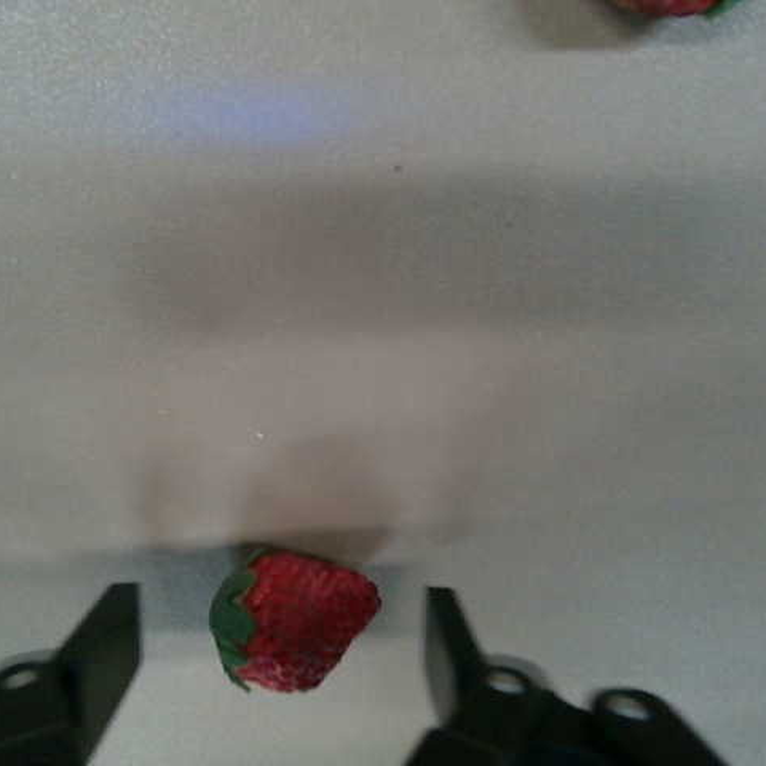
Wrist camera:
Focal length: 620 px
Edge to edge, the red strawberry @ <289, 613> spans 0.030m.
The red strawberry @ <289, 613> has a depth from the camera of 0.130m.
